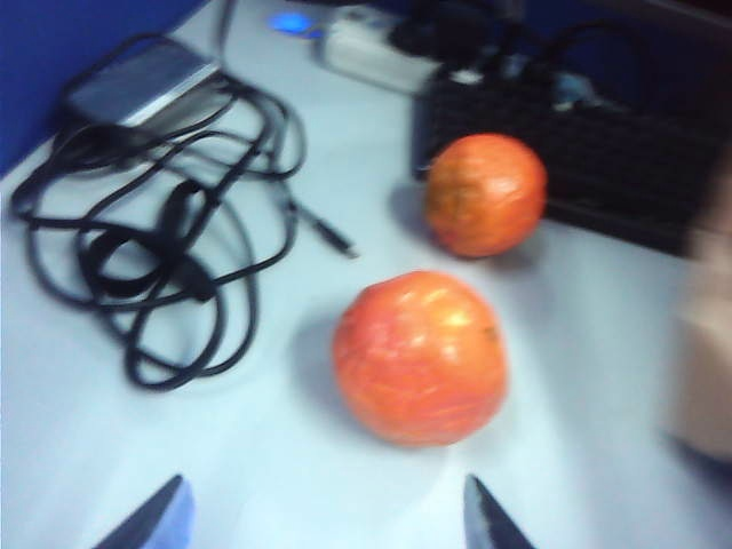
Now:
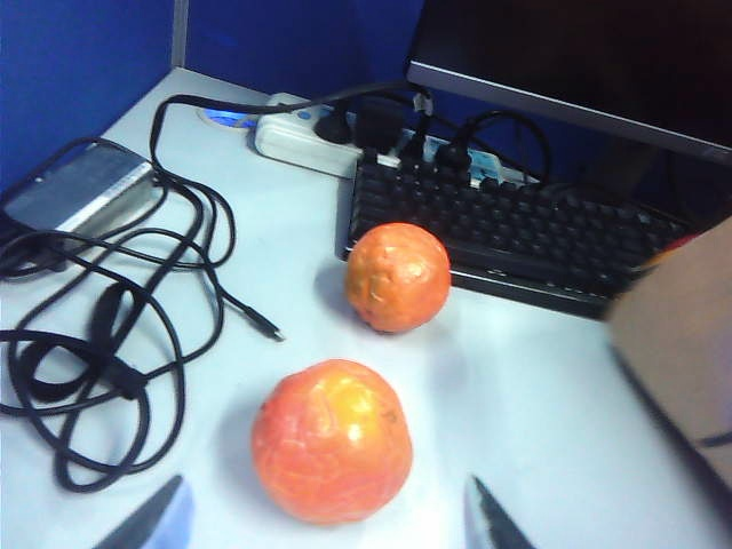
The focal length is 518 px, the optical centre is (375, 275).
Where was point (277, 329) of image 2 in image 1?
[352, 244]
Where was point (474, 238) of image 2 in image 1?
[564, 162]
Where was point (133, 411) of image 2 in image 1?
[205, 313]
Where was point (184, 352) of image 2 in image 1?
[257, 259]
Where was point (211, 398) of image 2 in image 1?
[283, 309]
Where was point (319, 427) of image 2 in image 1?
[412, 337]
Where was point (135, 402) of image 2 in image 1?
[208, 303]
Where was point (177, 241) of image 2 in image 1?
[246, 147]
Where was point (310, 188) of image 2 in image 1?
[381, 104]
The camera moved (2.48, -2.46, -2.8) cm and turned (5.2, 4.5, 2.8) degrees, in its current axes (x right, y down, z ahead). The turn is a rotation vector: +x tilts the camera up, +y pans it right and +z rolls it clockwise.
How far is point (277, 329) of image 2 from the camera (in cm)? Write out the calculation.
In image 1: (352, 244)
Lens distortion: small
With the camera's turn undone = (352, 244) rotated by (-5.2, -4.5, -2.8) degrees = (311, 293)
Shift in y = 293 - 329 = -36 px
Pixels from centre = 293 - 275 = 18 px
Depth = (focal length * move down - pixels from centre * move ahead) / shift = (518 * (-2.46) - 18 * (-2.8)) / (-36) = (-1274.28 - (-50.4)) / (-36) = -1223.88 / (-36) = 34.0 cm
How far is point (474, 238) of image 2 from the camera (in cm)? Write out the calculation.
In image 1: (564, 162)
Lens distortion: small
With the camera's turn undone = (564, 162) rotated by (-5.2, -4.5, -2.8) degrees = (512, 205)
Shift in x = 512 - 474 = 38 px
Pixels from centre = 512 - 375 = 137 px
Depth = (focal length * move right - pixels from centre * move ahead) / shift = (518 * 2.48 - 137 * (-2.8)) / 38 = (1284.64 - (-383.6)) / 38 = 1668.24 / 38 = 43.9 cm
